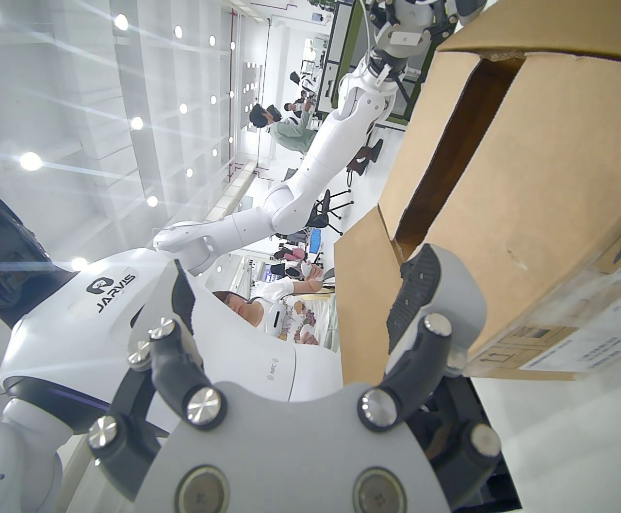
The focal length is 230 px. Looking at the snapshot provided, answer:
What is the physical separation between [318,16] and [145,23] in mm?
3481

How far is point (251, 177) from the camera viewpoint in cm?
639.1

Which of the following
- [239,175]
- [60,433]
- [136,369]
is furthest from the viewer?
[239,175]

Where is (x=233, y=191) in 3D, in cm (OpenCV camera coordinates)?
(-185.3, -152.1, 643.7)

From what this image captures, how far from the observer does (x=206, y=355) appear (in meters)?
0.365

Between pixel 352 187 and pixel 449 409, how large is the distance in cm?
354.1

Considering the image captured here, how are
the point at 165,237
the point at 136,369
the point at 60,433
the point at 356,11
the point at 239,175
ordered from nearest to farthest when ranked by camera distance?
the point at 136,369, the point at 60,433, the point at 165,237, the point at 356,11, the point at 239,175

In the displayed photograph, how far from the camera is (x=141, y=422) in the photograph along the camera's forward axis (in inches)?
2.54

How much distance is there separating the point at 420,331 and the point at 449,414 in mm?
26

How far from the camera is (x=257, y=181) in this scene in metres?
6.482

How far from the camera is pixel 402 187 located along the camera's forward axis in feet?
1.070

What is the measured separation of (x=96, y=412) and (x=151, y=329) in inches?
14.00

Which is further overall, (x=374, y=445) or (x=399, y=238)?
(x=399, y=238)

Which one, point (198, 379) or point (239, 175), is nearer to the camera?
point (198, 379)

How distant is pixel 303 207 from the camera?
23.06 inches

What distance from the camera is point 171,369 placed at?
0.214ft

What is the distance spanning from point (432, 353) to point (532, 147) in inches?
5.89

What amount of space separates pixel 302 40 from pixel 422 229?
673.1 centimetres

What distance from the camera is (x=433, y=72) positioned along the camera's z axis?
0.885ft

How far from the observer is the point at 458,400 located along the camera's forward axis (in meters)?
0.065

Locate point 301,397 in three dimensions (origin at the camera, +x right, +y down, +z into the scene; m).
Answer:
(0.002, 0.254, 0.381)

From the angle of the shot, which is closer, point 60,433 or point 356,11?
point 60,433

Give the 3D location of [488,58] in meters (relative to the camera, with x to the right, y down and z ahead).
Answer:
(0.165, -0.163, 0.179)
